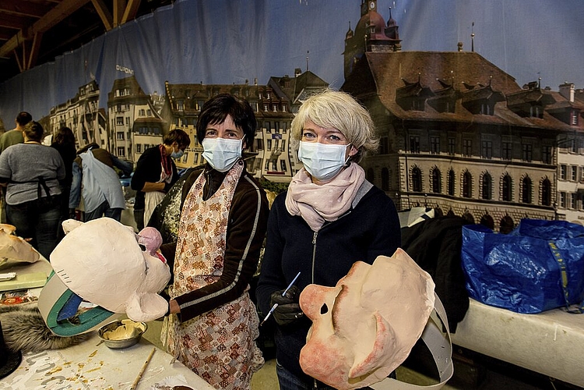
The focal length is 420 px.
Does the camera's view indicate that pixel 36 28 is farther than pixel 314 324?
Yes

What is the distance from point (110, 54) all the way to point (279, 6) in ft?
9.94

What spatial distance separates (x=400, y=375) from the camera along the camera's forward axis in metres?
2.67

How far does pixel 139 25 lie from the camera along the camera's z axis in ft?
14.9

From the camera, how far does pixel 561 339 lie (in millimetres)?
1686

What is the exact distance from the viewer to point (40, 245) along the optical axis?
3660 mm

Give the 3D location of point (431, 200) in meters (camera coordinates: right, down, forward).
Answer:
(0.83, 0.03, 2.48)

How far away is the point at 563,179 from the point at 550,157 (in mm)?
118

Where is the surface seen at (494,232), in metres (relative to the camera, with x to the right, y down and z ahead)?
(1.08, 0.20, 2.23)

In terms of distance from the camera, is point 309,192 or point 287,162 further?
point 287,162

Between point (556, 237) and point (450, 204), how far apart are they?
599 millimetres

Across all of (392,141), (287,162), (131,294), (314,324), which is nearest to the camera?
(314,324)

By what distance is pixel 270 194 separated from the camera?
281 cm

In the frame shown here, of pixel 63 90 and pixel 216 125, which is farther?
pixel 63 90

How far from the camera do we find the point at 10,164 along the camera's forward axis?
3.47 meters

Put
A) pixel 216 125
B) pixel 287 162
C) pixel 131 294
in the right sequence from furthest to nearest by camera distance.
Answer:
pixel 287 162 > pixel 216 125 > pixel 131 294

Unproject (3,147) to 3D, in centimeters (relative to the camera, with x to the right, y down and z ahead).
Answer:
(-309, -51, 450)

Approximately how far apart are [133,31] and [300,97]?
8.71ft

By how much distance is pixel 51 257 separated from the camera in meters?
1.14

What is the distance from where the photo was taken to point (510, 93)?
2.08 meters

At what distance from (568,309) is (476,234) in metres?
0.48

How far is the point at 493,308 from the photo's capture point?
1.91m

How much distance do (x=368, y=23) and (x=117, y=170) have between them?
3.58 metres
